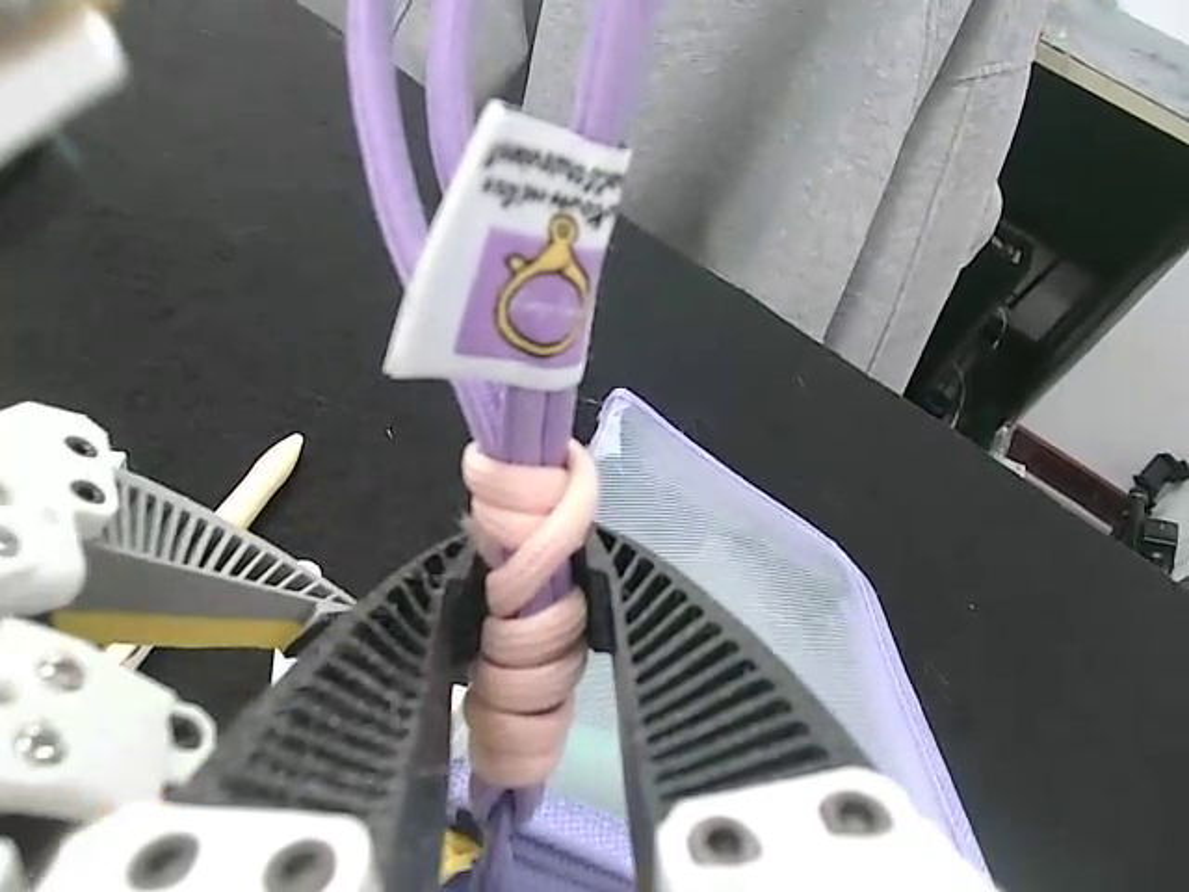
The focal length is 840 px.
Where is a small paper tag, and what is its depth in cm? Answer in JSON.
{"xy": [496, 307], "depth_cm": 9.6}
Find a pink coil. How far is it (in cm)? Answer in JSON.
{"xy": [530, 511], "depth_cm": 11.9}
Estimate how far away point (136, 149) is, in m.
0.379
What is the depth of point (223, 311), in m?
0.330
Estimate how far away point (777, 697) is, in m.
0.092
